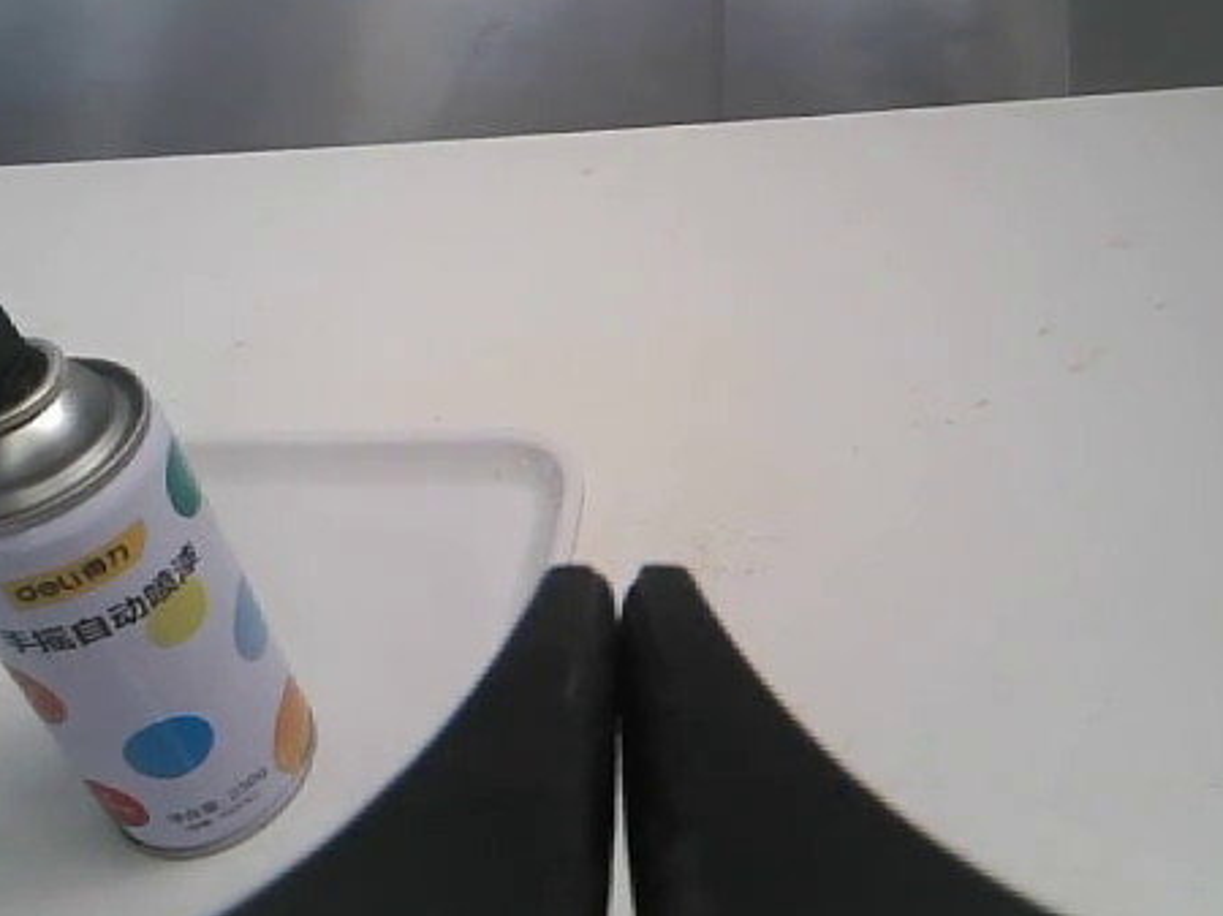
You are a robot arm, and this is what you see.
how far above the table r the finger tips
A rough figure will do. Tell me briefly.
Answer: I'd estimate 225 mm.
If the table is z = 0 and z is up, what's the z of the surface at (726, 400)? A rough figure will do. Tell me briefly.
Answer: It's 0 mm up.
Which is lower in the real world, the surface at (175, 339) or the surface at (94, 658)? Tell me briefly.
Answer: The surface at (175, 339) is lower.
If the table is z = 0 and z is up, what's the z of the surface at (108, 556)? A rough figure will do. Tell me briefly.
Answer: Its height is 115 mm.
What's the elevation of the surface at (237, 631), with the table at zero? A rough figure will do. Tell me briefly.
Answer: Its height is 67 mm.
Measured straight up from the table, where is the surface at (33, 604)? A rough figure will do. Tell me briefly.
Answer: It's 109 mm up.
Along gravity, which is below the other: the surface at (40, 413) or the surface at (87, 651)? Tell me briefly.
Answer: The surface at (87, 651) is lower.
